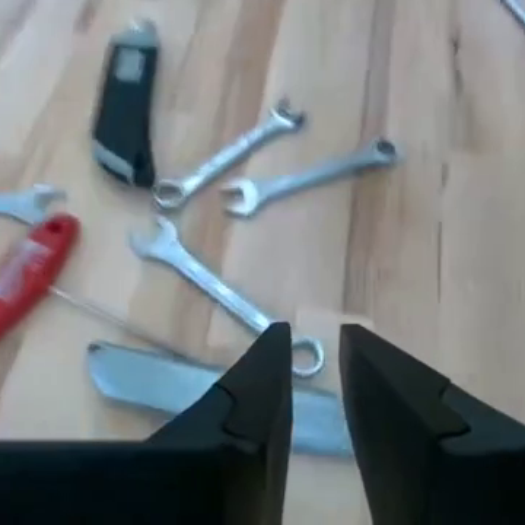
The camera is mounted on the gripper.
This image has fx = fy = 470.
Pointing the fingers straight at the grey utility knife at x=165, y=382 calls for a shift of 6.0 centimetres left and 7.0 centimetres down.
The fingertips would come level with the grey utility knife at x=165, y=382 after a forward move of 8.9 centimetres.
